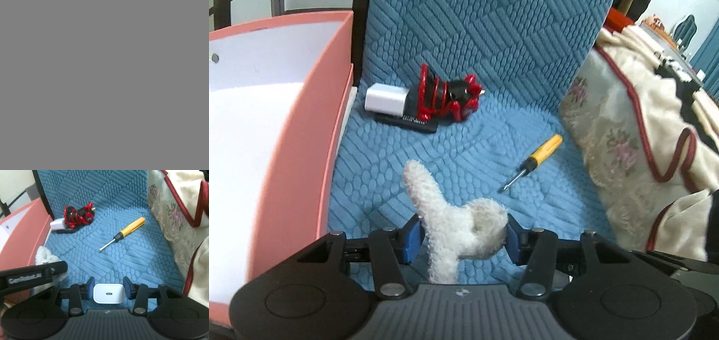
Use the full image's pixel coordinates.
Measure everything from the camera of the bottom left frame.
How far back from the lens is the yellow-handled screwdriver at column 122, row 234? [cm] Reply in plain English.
The yellow-handled screwdriver at column 122, row 234 appears at a camera distance of 26.0 centimeters.
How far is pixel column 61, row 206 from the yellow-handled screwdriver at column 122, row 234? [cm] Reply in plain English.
The distance separating pixel column 61, row 206 and the yellow-handled screwdriver at column 122, row 234 is roughly 24.7 centimeters.
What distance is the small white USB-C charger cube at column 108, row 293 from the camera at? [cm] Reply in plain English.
Relative to the camera, the small white USB-C charger cube at column 108, row 293 sits at a depth of 12.2 centimeters.
